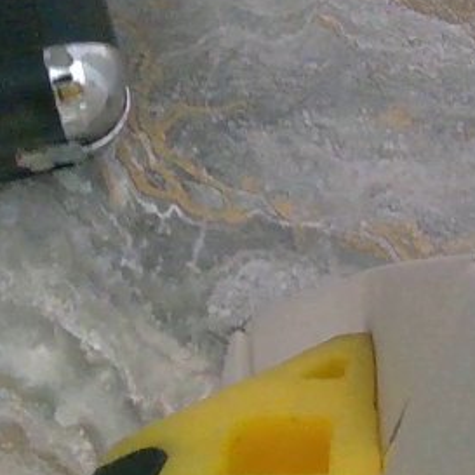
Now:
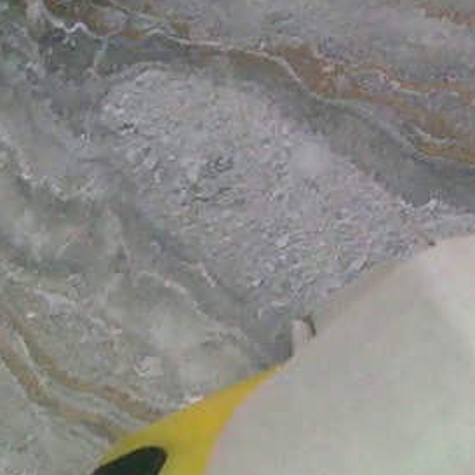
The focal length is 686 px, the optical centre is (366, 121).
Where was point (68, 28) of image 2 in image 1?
[162, 213]
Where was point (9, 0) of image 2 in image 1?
[92, 179]
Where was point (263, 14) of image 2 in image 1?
[362, 186]
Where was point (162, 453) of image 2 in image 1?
on the gripper
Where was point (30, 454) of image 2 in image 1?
out of view
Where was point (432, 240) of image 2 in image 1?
out of view
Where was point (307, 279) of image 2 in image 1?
out of view
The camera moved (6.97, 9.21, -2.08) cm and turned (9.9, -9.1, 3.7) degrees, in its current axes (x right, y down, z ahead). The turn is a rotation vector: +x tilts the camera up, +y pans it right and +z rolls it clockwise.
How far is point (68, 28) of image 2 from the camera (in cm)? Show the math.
Match in image 1: (162, 213)
Lens distortion: small
Without the rotation = (162, 213) rotated by (-9.9, 9.1, -3.7) degrees = (281, 342)
Shift in y = 342 − 28 = 314 px
Pixels from centre = 342 − 121 = 221 px
Depth = (focal length × move down − pixels from centre × move ahead) ÷ shift = (686 × 9.21 − 221 × (-2.08)) ÷ 314 = (6318.06 − (-459.68)) ÷ 314 = 6777.74 ÷ 314 = 21.6 cm
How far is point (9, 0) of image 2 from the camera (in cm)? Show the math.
Match in image 1: (92, 179)
Lens distortion: small
Without the rotation = (92, 179) rotated by (-9.9, 9.1, -3.7) degrees = (213, 310)
Shift in y = 310 − 0 = 310 px
Pixels from centre = 310 − 121 = 189 px
Depth = (focal length × move down − pixels from centre × move ahead) ÷ shift = (686 × 9.21 − 189 × (-2.08)) ÷ 310 = (6318.06 − (-393.12)) ÷ 310 = 6711.18 ÷ 310 = 21.6 cm
